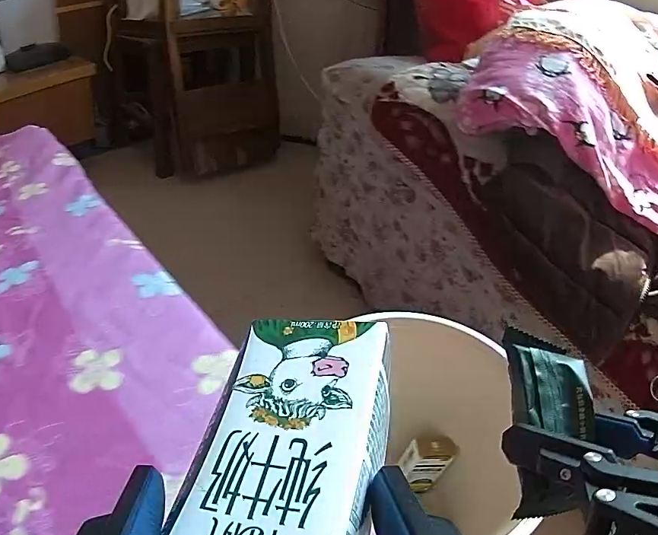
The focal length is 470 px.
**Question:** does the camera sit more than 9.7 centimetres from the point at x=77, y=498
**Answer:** Yes.

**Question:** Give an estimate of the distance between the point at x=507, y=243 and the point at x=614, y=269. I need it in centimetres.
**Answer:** Best guess: 15.6 centimetres.

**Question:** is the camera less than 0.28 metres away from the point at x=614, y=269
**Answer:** No.

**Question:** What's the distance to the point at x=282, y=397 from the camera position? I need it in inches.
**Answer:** Roughly 4.4 inches.

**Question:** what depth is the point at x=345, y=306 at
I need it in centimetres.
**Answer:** 101.7 centimetres or so.

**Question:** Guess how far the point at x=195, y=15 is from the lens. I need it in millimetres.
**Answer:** Roughly 1211 millimetres.

